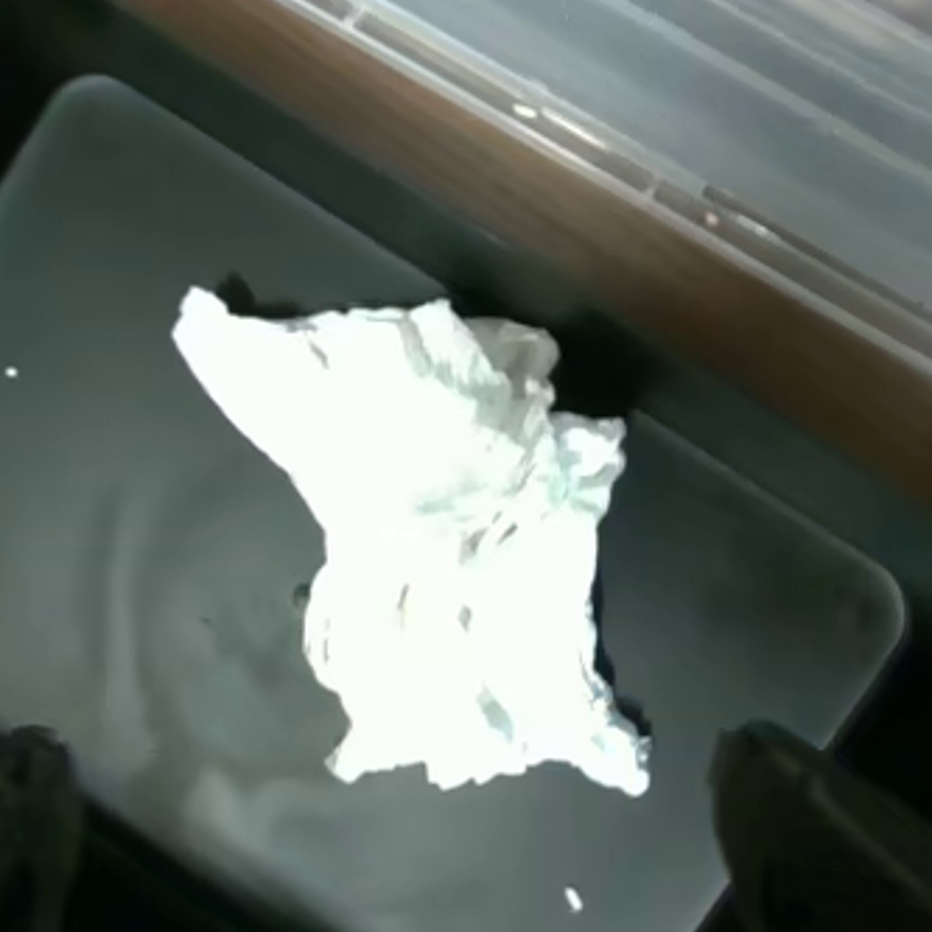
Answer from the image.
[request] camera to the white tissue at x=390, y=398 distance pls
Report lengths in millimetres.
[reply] 205
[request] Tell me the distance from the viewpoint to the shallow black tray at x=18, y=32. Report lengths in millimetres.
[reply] 211
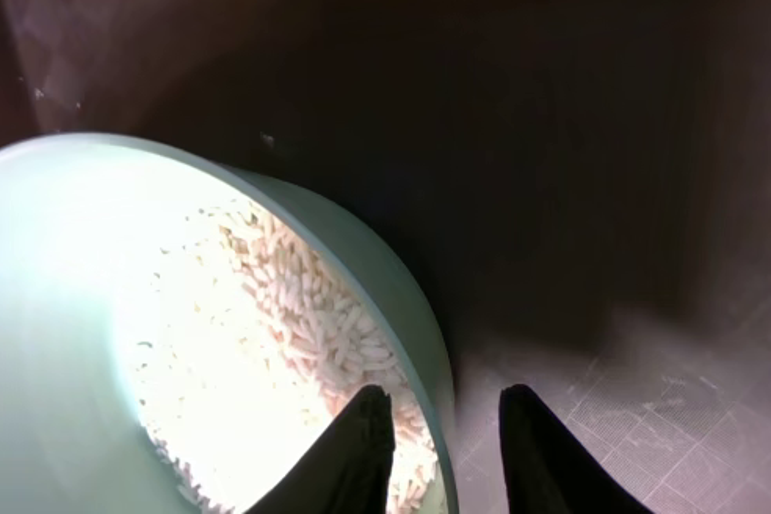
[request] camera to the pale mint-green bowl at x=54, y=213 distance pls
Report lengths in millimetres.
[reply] 110
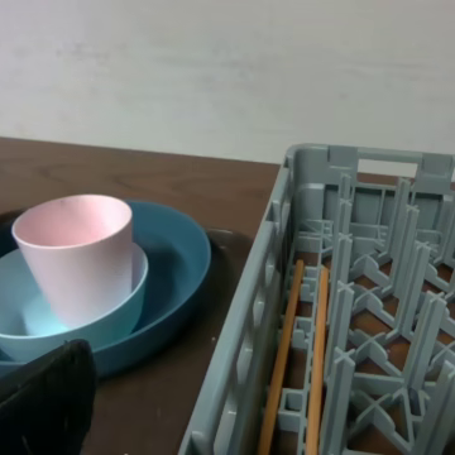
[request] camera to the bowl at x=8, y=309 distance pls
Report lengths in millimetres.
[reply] 304
